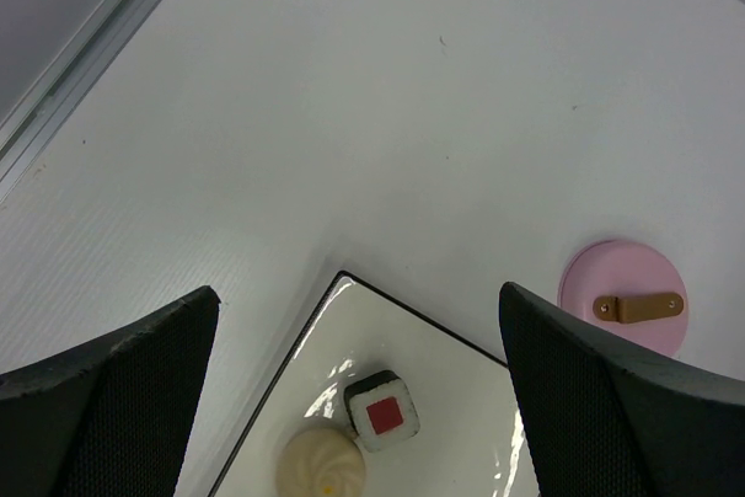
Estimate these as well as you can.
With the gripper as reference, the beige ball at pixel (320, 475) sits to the left.
